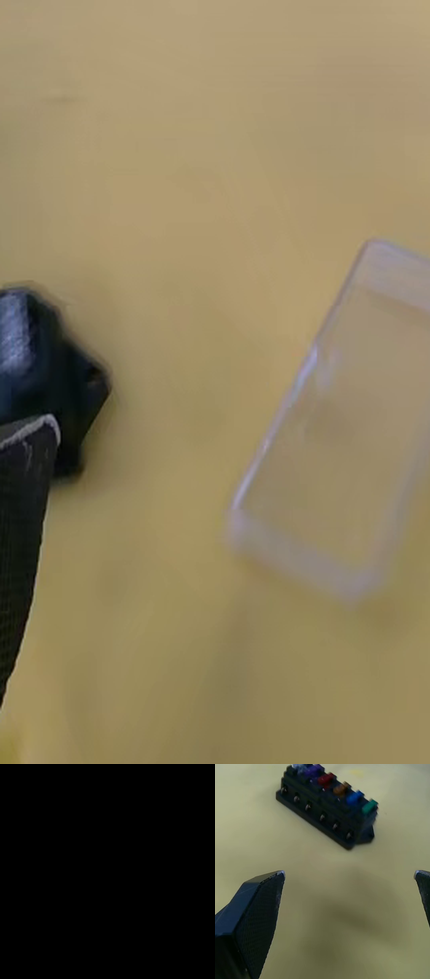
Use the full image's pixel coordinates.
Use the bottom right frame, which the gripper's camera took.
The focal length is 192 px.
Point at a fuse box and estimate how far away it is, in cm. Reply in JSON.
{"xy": [325, 806], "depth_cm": 18.1}
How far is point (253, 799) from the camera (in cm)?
20.0
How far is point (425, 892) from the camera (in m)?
0.092
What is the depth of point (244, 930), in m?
0.060
